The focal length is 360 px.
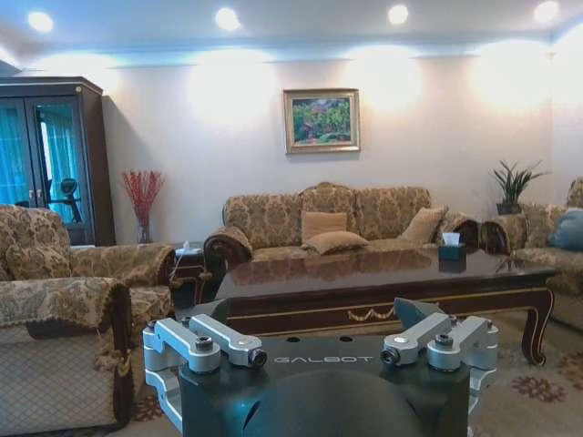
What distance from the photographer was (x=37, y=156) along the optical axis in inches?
128.04

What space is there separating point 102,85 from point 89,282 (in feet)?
10.063

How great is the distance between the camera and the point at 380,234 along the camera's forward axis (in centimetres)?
363.5

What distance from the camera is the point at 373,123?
3.953 m

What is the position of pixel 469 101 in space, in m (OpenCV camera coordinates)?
(1.990, -1.392, 4.041)

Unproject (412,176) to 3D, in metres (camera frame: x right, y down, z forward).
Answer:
(1.331, -0.542, 4.031)

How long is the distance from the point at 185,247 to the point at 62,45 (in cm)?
249.9

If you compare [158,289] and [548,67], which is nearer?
[158,289]

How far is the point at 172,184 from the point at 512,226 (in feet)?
10.409

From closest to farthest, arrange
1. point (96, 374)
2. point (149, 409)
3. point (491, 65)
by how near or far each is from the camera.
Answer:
point (96, 374)
point (149, 409)
point (491, 65)

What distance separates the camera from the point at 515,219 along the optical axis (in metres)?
2.786

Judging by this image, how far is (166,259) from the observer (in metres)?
2.336

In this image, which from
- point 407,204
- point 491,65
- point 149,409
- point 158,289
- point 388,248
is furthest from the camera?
point 491,65

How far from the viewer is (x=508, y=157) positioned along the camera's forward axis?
13.551ft

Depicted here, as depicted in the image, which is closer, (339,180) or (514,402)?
(514,402)

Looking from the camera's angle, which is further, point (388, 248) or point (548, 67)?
point (548, 67)

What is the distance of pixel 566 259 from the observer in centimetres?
226.8

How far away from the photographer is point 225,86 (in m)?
3.778

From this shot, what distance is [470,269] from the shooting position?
1.919 metres

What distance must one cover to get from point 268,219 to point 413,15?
2.451 m

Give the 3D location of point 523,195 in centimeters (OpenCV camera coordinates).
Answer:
(265.2, -33.9, 412.6)

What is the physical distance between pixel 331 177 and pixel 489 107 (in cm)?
199.6

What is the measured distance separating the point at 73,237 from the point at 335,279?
2690mm
